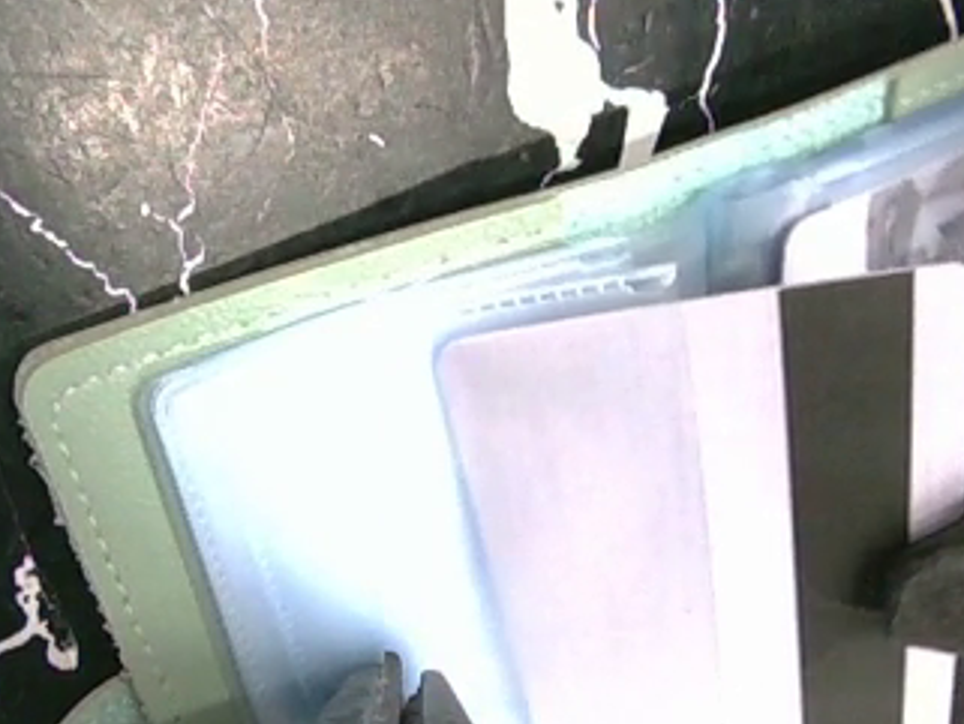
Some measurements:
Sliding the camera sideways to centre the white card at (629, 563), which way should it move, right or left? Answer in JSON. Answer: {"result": "right"}
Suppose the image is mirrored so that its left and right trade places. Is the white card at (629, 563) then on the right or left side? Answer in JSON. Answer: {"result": "left"}
